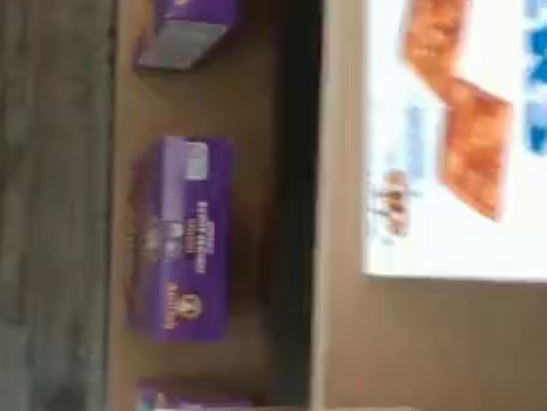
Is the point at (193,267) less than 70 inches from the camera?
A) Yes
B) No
A

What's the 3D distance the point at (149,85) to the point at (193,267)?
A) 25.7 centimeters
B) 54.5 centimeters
A

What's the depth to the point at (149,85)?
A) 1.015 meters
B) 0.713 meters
A

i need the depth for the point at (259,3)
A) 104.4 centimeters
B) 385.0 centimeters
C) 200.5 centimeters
A

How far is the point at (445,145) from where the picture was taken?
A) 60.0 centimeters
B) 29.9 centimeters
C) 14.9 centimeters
B

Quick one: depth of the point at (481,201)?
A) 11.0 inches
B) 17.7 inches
A

